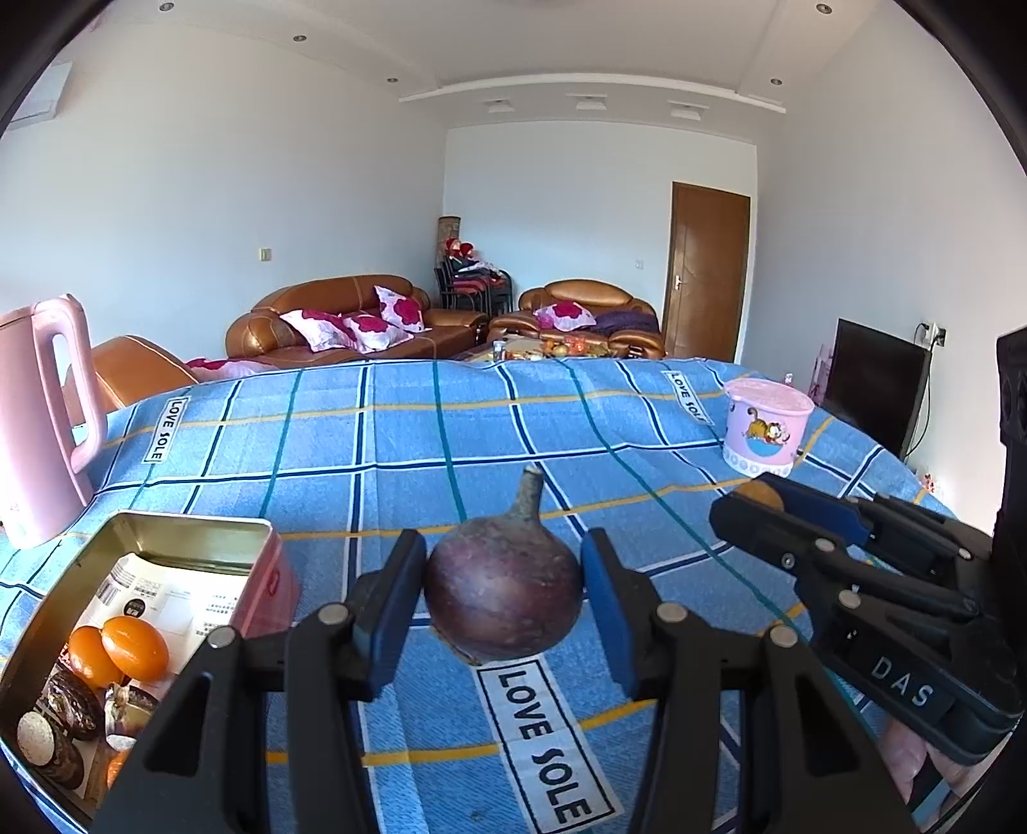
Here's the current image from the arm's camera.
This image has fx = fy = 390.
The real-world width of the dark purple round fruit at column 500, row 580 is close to 4.3 centimeters.
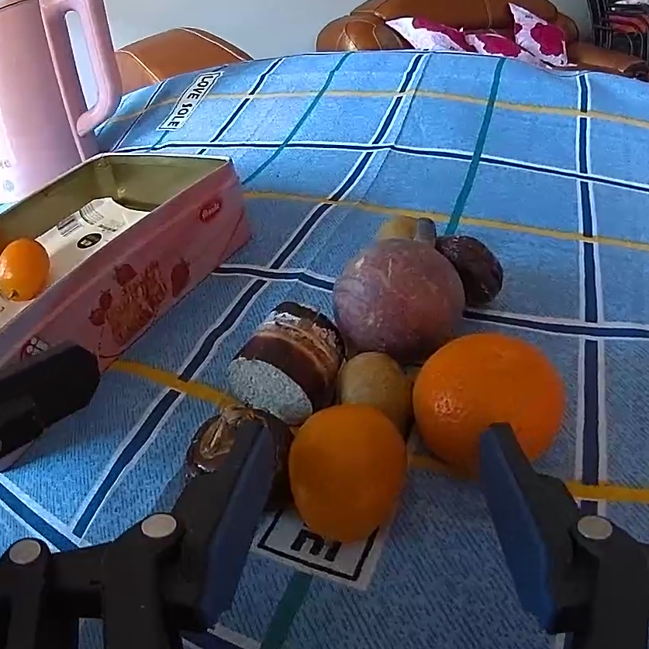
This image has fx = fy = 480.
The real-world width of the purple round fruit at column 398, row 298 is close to 4.5 centimeters.
